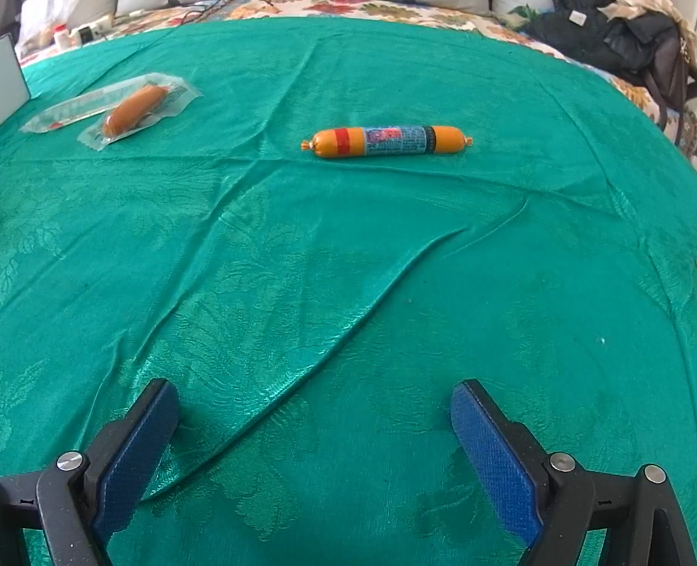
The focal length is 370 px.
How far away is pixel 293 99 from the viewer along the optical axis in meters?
0.239

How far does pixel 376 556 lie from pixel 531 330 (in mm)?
100

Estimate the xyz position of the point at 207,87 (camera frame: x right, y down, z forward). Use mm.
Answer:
(-111, -161, 256)

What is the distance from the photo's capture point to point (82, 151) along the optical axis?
20.0 centimetres

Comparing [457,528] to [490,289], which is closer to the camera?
[457,528]

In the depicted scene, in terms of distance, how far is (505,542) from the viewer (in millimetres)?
87

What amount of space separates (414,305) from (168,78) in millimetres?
265

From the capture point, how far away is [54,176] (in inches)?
7.21

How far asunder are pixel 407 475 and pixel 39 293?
0.571 ft

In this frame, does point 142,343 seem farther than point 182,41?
No

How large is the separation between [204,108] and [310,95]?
7.8 cm

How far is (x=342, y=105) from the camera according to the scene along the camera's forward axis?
0.773ft

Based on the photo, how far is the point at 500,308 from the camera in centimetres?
14.0

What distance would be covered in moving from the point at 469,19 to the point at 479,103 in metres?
0.841

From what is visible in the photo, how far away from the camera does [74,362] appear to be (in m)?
0.112

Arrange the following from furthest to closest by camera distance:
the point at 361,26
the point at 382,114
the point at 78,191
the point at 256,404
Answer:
the point at 361,26
the point at 382,114
the point at 78,191
the point at 256,404

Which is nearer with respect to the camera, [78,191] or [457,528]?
[457,528]

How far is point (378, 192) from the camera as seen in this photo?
0.583 ft

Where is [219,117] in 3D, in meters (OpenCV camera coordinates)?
(-0.085, -0.114, 0.222)

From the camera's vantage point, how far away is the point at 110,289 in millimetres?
134

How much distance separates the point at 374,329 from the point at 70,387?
4.64 inches

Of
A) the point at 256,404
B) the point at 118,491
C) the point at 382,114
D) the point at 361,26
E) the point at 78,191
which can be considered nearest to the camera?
the point at 118,491

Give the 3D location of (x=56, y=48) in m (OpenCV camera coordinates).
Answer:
(-0.920, -0.778, 0.733)
